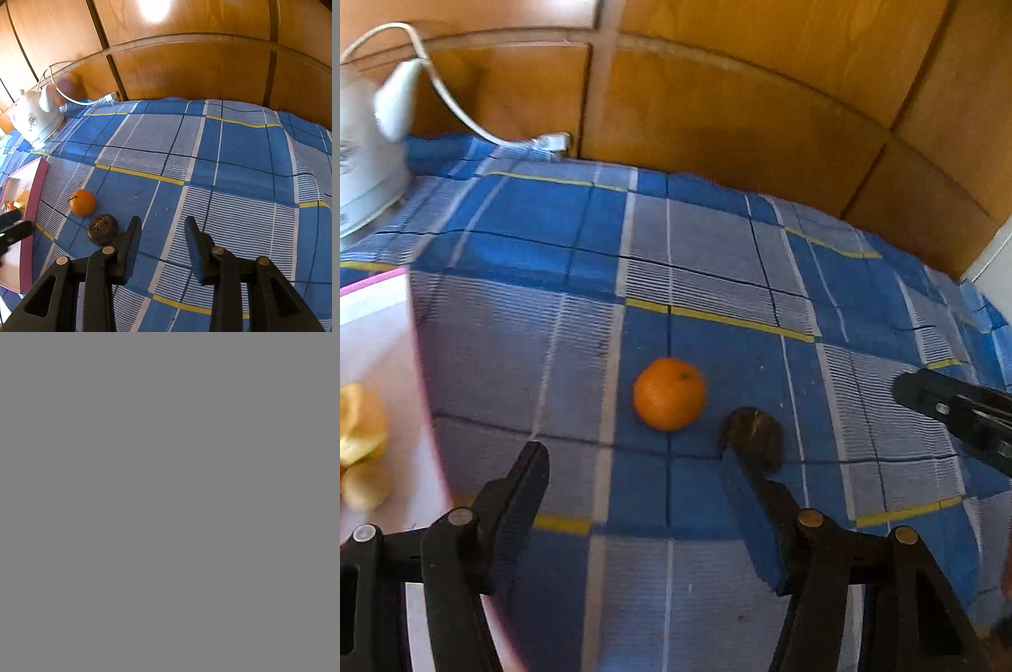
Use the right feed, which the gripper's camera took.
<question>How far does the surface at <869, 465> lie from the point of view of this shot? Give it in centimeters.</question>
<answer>23.0 cm</answer>
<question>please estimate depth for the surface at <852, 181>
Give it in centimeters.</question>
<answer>42.4 cm</answer>
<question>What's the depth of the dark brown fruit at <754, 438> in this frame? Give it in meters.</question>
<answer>0.193 m</answer>
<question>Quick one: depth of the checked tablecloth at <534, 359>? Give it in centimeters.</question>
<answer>20.3 cm</answer>
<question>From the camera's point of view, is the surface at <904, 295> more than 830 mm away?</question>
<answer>no</answer>
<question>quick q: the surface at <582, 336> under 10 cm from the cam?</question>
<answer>no</answer>
